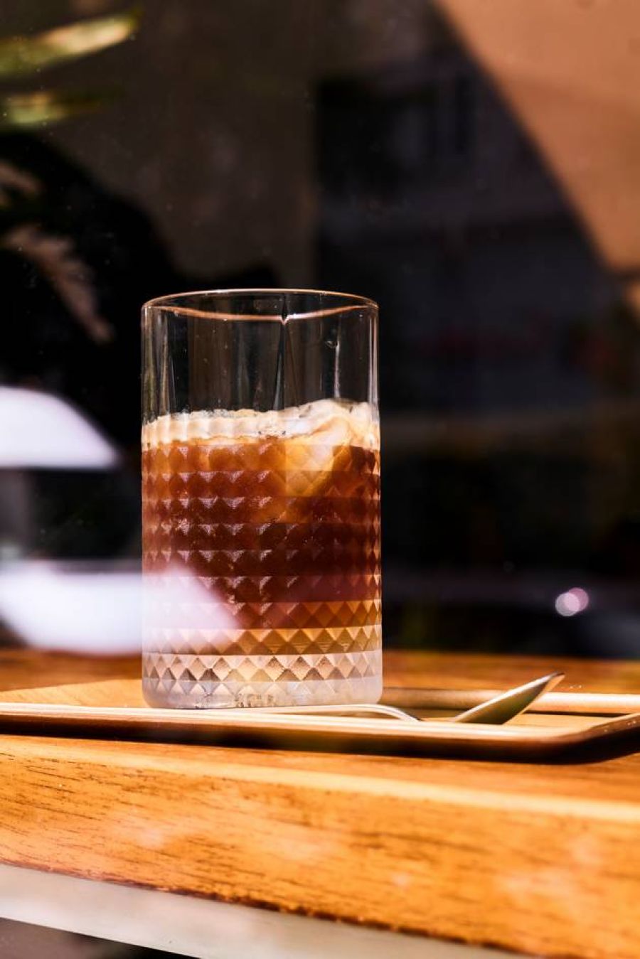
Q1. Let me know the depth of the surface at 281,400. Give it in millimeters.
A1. 612mm.

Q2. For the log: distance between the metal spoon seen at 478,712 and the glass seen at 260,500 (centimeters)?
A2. Somewhere around 11.1cm.

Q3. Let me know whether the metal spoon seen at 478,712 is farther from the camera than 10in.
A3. yes

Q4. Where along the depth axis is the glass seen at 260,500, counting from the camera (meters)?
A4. It's 0.603m away.

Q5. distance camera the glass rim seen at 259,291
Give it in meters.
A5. Depth: 0.613m.

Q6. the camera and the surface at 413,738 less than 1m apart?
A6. yes

